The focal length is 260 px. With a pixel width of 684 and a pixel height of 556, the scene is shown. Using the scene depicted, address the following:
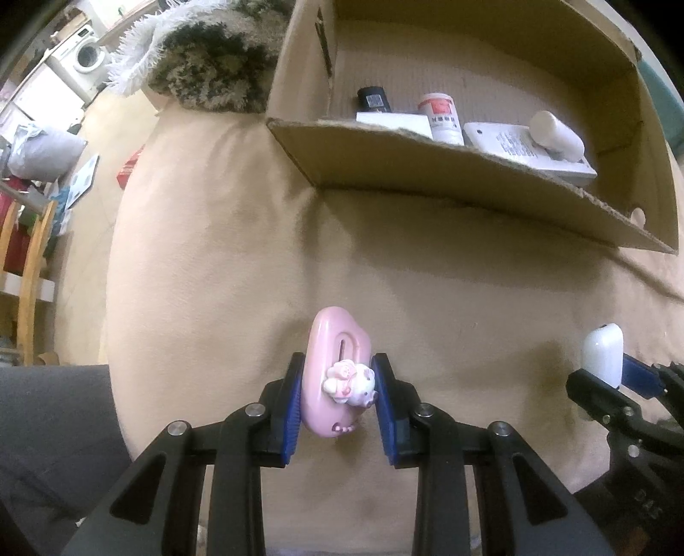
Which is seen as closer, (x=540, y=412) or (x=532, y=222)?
(x=540, y=412)

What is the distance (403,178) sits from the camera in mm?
121

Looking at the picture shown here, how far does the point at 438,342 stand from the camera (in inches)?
5.41

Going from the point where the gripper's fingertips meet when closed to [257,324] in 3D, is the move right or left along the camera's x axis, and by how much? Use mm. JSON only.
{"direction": "left", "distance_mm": 46}

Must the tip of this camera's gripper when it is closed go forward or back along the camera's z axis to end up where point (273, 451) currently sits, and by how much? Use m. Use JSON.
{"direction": "back", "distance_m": 0.065}

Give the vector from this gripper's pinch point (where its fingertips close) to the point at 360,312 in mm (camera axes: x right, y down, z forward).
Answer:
(12, -23, 12)

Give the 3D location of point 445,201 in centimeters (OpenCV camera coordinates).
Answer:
(6.8, -5.7, 15.3)

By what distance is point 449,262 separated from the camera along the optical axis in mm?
146

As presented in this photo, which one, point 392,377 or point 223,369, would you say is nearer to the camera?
point 392,377

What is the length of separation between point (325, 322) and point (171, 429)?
0.071 meters

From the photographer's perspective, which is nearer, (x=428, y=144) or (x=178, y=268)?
(x=428, y=144)

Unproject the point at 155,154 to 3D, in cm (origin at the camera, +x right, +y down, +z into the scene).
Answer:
(-17.2, -12.7, 17.8)

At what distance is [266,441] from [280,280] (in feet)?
0.309

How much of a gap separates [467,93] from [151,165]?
27.9cm

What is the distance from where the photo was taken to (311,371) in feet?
0.315

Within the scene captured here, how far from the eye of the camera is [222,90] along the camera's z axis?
0.542 ft

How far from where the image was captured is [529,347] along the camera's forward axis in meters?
0.134

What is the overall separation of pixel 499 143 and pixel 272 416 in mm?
195

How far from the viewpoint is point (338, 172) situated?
0.123 metres

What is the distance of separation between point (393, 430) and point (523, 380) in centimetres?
11.7

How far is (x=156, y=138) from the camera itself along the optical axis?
0.605ft

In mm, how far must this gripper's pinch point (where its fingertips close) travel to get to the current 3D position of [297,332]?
28

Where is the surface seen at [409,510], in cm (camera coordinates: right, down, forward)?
(4.4, 13.6, 11.7)

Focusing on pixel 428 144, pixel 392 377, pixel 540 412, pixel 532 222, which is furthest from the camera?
pixel 532 222

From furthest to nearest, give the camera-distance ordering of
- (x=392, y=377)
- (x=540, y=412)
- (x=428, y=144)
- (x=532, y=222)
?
(x=532, y=222)
(x=540, y=412)
(x=392, y=377)
(x=428, y=144)

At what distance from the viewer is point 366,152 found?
0.299 feet

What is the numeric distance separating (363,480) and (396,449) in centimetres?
8.5
